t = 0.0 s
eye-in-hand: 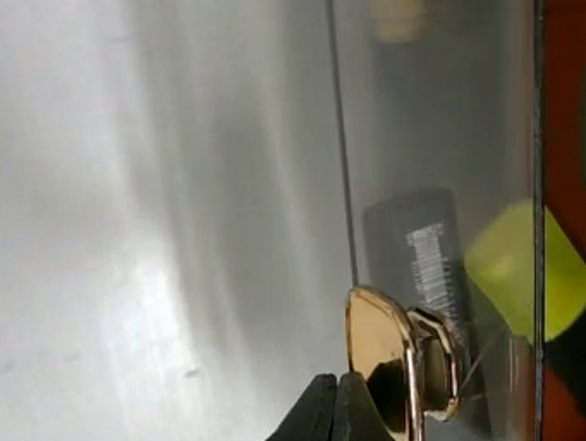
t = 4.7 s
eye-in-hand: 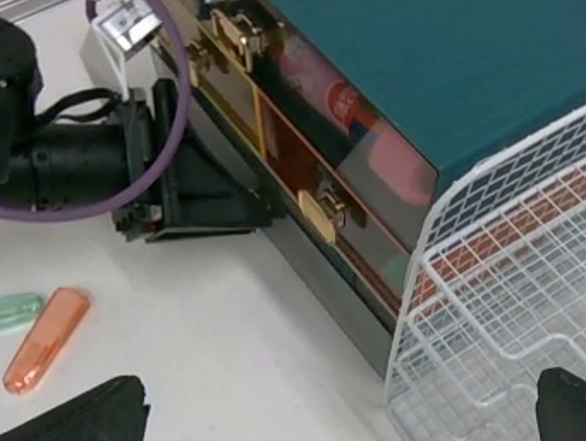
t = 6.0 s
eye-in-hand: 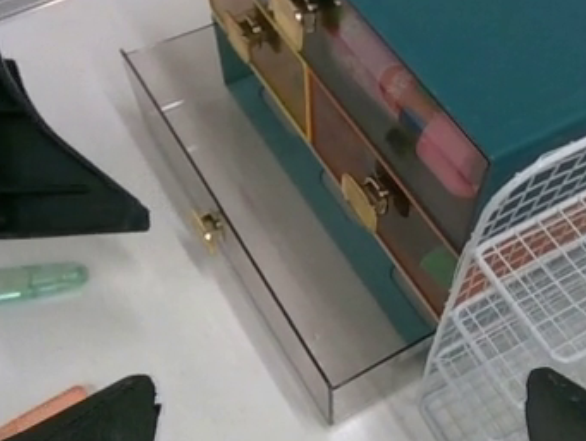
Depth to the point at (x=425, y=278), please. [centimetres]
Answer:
39.7 cm
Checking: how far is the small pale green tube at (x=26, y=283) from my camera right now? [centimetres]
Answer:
51.4 cm
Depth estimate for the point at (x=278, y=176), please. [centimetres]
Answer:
57.7 cm
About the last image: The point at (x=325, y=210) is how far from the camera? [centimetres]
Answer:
55.3 cm
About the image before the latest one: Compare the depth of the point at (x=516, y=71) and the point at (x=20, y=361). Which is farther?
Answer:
the point at (x=20, y=361)
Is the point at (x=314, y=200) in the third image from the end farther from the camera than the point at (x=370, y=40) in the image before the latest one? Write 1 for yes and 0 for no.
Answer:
0
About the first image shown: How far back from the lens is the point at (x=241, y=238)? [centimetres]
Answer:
24.8 cm
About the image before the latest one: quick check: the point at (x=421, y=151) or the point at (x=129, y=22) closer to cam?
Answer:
the point at (x=421, y=151)
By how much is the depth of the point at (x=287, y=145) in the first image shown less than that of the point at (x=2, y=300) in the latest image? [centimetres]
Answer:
26.5 cm
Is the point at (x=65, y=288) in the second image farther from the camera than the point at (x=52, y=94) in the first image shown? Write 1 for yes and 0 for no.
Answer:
1
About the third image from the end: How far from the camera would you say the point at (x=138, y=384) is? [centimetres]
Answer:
24.3 cm
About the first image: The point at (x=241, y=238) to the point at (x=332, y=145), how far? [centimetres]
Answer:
4.8 cm
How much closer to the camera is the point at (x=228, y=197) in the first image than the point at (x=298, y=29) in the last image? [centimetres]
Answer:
14.2 cm
